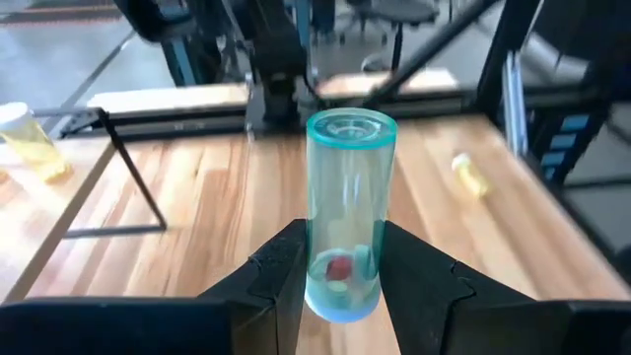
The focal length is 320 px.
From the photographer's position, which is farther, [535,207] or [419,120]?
[419,120]

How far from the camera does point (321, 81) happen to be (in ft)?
2.093

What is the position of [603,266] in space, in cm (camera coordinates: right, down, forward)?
(31.7, 9.6, 35.0)

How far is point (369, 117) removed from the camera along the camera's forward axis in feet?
0.294

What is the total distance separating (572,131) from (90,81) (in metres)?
3.074

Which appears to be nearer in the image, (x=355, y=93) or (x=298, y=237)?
(x=298, y=237)

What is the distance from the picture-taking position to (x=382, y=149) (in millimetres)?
80

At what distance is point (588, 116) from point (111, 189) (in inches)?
31.87

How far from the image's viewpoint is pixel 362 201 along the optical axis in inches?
3.35

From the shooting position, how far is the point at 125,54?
2866mm

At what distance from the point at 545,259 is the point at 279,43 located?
0.439 m

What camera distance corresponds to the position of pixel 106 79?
8.285 feet

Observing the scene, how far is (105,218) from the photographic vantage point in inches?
16.84

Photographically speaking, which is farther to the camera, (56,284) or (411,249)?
(56,284)

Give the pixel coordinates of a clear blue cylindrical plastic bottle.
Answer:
[346,211]

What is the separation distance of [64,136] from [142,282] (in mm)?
342

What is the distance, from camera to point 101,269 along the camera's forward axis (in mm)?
369

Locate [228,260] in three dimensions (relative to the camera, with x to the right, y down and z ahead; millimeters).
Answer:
(-104, 94, 373)
